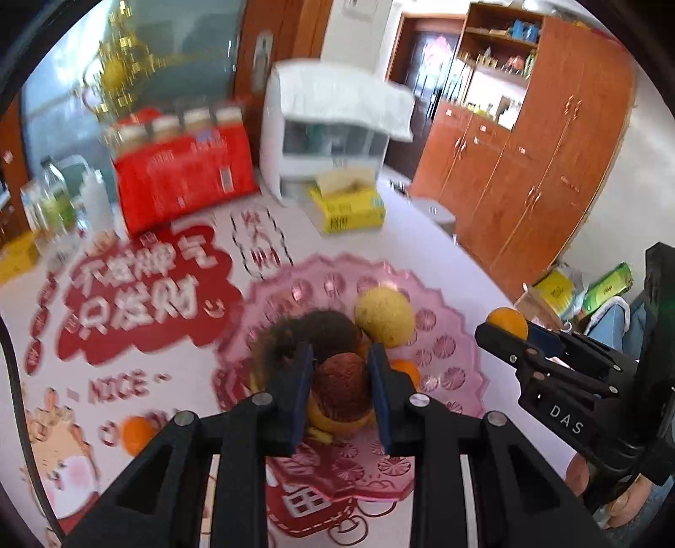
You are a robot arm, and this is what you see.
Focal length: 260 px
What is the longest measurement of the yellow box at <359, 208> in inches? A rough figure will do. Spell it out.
six inches
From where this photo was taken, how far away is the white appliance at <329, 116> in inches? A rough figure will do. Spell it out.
fifteen inches
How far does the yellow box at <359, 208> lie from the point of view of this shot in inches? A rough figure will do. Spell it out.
eighteen inches
